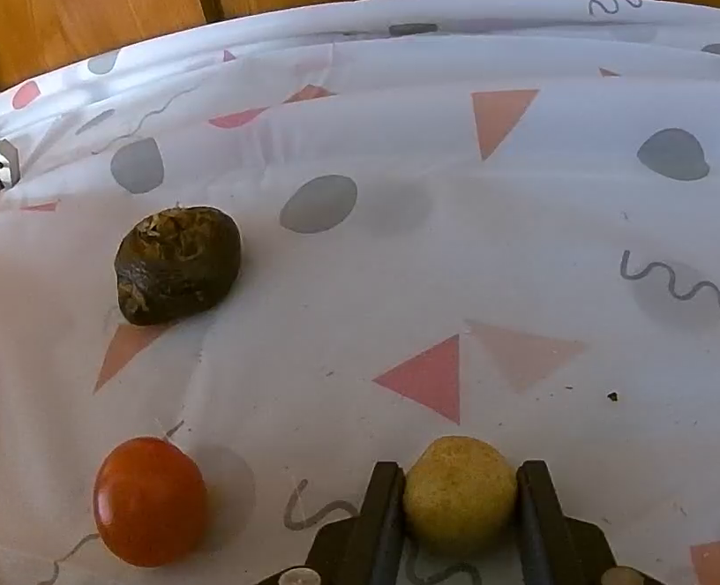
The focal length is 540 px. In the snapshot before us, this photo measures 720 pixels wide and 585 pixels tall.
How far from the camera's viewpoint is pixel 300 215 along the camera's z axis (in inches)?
7.82

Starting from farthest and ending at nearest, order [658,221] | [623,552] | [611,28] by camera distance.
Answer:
[611,28] > [658,221] > [623,552]

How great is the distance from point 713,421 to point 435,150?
13.8 cm

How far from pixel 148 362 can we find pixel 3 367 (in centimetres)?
7.2

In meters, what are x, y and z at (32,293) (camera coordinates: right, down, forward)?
(-0.141, -0.002, 0.201)

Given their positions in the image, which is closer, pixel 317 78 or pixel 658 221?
pixel 658 221

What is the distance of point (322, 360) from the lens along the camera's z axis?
6.05 inches

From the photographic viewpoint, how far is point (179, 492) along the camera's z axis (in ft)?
0.368

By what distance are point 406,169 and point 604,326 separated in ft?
0.319

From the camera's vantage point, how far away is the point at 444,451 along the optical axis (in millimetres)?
107

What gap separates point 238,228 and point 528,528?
0.493ft

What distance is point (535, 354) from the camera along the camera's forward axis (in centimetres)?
14.0

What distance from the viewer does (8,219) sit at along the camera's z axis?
0.776ft

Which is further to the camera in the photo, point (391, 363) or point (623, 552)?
point (391, 363)

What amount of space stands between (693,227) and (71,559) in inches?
8.54

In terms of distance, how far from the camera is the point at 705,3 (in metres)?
0.261

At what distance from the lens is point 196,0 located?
337 mm

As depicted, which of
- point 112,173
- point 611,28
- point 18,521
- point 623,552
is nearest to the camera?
point 623,552

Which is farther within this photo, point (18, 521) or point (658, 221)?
point (658, 221)

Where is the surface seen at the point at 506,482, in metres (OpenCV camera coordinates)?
(0.029, 0.038, 0.102)

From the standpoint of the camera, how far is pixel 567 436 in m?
0.121

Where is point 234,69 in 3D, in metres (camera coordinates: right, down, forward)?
(-0.081, -0.136, 0.308)
